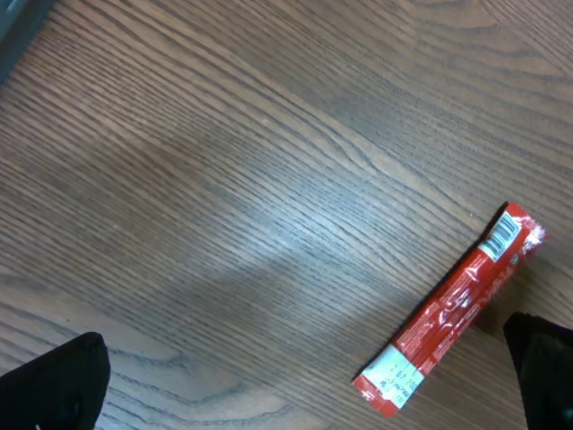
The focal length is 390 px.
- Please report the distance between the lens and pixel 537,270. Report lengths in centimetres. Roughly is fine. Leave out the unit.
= 26
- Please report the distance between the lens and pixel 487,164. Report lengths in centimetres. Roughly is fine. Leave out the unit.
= 25
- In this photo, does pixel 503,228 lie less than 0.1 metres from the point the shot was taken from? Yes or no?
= No.
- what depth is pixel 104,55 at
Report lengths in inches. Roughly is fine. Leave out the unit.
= 9
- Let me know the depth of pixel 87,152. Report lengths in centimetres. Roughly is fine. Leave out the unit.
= 22
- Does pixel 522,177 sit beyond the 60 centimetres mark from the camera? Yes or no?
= No.
